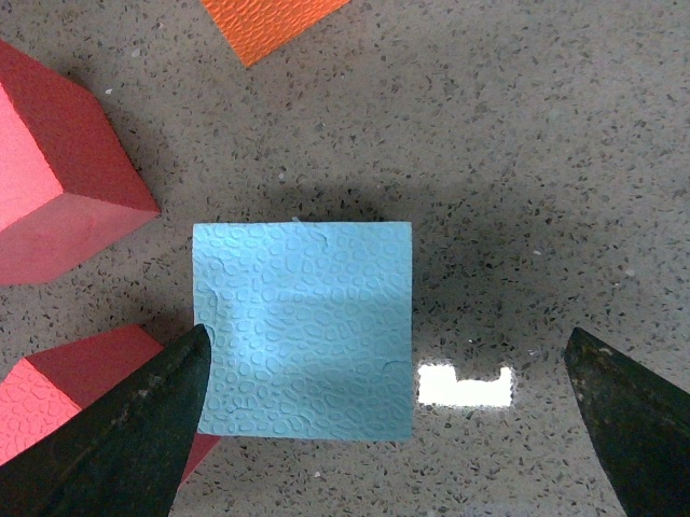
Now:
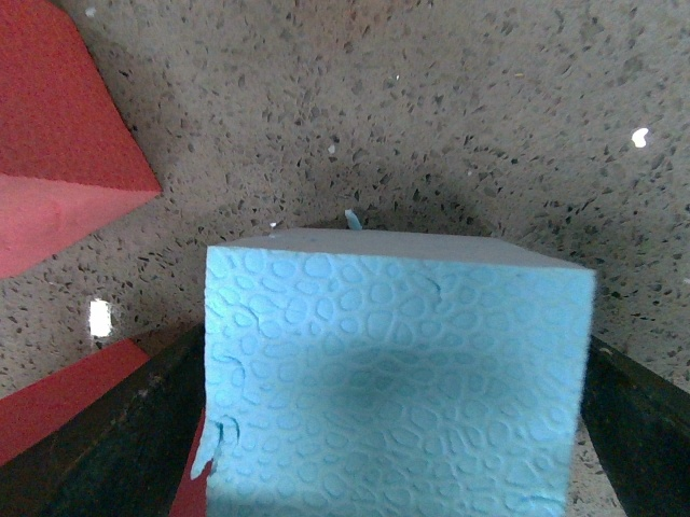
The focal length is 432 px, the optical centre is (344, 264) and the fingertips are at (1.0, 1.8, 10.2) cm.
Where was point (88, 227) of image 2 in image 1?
[107, 241]
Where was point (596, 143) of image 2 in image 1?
[463, 161]
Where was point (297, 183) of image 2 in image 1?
[257, 201]
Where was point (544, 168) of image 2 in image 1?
[429, 180]
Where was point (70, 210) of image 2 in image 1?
[99, 224]
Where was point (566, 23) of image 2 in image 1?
[433, 83]
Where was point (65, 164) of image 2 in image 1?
[98, 190]
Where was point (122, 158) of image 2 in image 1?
[133, 188]
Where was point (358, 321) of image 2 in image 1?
[281, 261]
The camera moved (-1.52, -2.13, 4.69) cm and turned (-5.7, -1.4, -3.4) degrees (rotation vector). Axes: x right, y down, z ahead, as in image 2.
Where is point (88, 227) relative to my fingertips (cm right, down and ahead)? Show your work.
Same point in image 1: (107, 241)
Lens distortion: small
Without the rotation = (107, 241) rotated by (5.7, 1.4, 3.4) degrees = (121, 184)
Shift in y = 184 - 227 = -43 px
Pixels from centre = 184 - 264 = -80 px
Depth = (focal length * move down - pixels from centre * move ahead) / shift = (432 * (-2.13) - (-80) * 4.69) / (-43) = (-920.16 - (-375.2)) / (-43) = -544.96 / (-43) = 12.7 cm
Right of the camera = (x - centre x) * depth / focal length = (88 - 344) * 12.7 / 432 = -7.5 cm
Down from the camera = (y - centre y) * depth / focal length = (227 - 264) * 12.7 / 432 = -1.1 cm
Offset = (right, down, depth) - fingertips = (-7.5, -1.1, 12.7) - (1.0, 1.8, 10.2) = (-8.5, -2.9, 2.5) cm
Is that point where the fingertips would close? no
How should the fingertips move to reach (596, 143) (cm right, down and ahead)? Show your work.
Same point in image 1: (463, 161)
Lens distortion: small
Without the rotation = (463, 161) rotated by (5.7, 1.4, 3.4) degrees = (485, 121)
Shift in x = 485 - 596 = -111 px
Pixels from centre = 485 - 344 = 141 px
Depth = (focal length * move right - pixels from centre * move ahead) / shift = (432 * (-1.52) - 141 * 4.69) / (-111) = (-656.64 - 661.29) / (-111) = -1317.93 / (-111) = 11.9 cm
Right of the camera = (x - centre x) * depth / focal length = (596 - 344) * 11.9 / 432 = 6.9 cm
Down from the camera = (y - centre y) * depth / focal length = (143 - 264) * 11.9 / 432 = -3.3 cm
Offset = (right, down, depth) - fingertips = (6.9, -3.3, 11.9) - (1.0, 1.8, 10.2) = (5.9, -5.1, 1.7) cm
Is that point where the fingertips would close? no
